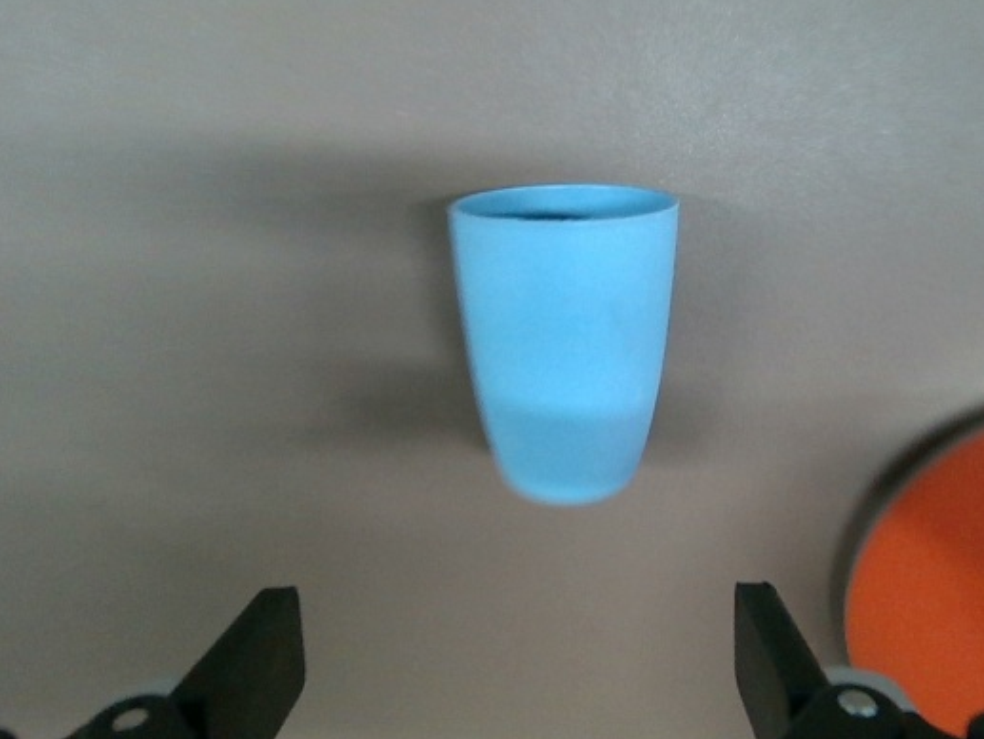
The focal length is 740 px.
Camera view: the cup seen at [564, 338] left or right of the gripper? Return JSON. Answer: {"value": "right"}
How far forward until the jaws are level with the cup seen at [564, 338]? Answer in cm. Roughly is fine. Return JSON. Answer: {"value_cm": 9}
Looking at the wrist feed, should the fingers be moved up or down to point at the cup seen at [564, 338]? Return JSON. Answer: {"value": "up"}
